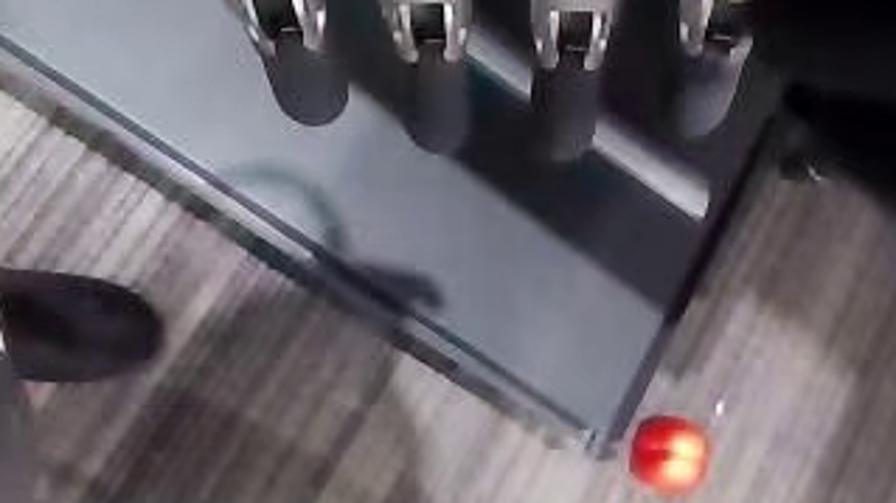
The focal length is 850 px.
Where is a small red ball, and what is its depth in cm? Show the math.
Pixel: (672, 451)
Opposite edges: (627, 456), (712, 456)
Size in the image = 712 - 627 = 85 px
Physical size ~ 6.4 cm
Distance from the camera = focal length * physical size / size in the image = 850 * 6.4 / 85 = 64.0 cm
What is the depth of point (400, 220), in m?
0.488
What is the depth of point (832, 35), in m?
0.066
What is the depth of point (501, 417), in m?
0.651
